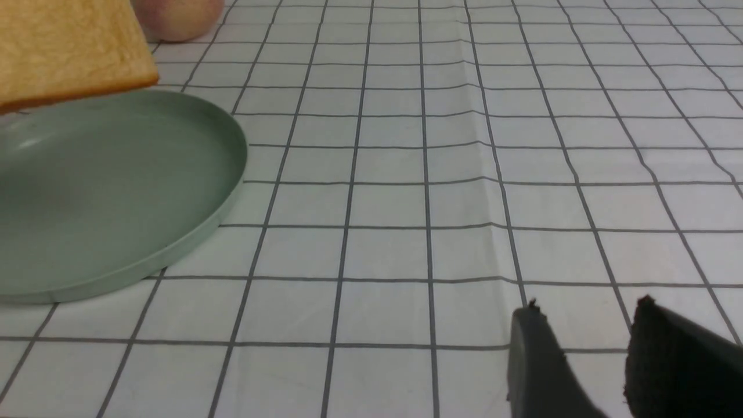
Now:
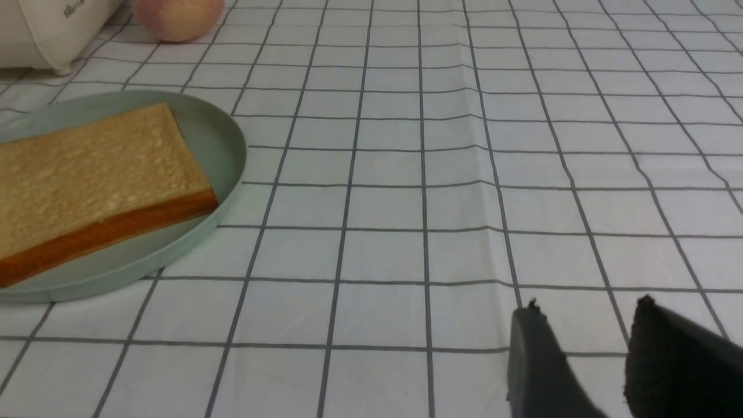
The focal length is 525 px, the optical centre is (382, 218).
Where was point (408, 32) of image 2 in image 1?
[409, 29]
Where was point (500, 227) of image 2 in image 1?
[504, 224]
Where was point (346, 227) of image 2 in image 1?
[348, 225]
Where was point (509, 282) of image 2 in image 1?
[514, 279]
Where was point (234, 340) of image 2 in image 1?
[238, 339]
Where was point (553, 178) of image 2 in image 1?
[557, 174]
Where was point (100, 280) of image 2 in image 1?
[103, 280]
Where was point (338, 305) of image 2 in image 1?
[341, 303]
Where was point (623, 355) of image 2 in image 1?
[626, 352]
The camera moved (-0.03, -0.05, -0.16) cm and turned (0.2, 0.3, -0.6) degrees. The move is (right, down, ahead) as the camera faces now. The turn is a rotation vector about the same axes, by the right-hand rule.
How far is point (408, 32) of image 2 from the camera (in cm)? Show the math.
Match in image 1: (409, 29)
Lens distortion: small
Without the rotation = (409, 29) rotated by (-0.2, -0.3, 0.6) degrees = (408, 31)
Parallax in y = 31 - 32 = -1 px, too small to triangulate
Estimated depth ≈ 50.3 cm
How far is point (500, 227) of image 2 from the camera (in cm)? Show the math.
Match in image 1: (504, 224)
Lens distortion: small
Without the rotation = (504, 224) rotated by (-0.2, -0.3, 0.6) degrees = (501, 227)
Parallax in x = 501 - 500 = 1 px, too small to triangulate
Estimated depth ≈ 31.0 cm
